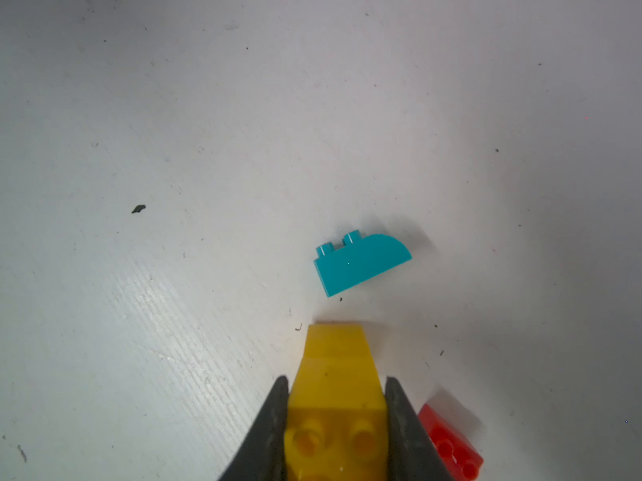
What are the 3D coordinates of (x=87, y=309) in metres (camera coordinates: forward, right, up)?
(0.163, -0.135, -0.037)

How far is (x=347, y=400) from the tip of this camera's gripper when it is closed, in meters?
0.015

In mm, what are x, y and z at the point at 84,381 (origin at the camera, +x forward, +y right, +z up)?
(160, -134, -75)

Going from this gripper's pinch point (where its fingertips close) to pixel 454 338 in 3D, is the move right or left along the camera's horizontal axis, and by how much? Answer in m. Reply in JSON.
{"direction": "right", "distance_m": 0.076}

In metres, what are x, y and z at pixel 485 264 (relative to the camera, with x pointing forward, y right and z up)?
(0.164, 0.103, -0.014)

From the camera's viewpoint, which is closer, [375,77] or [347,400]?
[347,400]

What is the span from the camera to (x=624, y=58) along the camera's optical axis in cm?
17.5

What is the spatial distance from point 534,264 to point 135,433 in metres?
0.255

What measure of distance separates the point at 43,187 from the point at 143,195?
2.31 inches

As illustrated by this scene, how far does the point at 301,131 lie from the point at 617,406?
25.2 centimetres

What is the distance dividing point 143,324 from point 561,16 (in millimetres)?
330

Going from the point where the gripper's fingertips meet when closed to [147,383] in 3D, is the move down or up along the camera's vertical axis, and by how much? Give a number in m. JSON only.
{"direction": "down", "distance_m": 0.026}

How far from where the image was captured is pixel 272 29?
176 mm

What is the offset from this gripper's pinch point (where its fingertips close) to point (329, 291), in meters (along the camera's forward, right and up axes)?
(0.040, -0.001, 0.026)

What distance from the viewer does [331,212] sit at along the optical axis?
16.6 cm

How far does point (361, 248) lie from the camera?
13.7 centimetres

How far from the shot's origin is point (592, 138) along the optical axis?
0.560ft

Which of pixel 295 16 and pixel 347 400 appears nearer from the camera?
pixel 347 400

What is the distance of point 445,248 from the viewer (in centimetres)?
16.4

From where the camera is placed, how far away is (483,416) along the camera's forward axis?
157 millimetres

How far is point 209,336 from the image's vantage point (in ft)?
0.529

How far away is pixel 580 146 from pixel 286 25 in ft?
0.682

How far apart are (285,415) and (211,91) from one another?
0.174 meters

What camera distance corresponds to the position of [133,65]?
0.174 metres
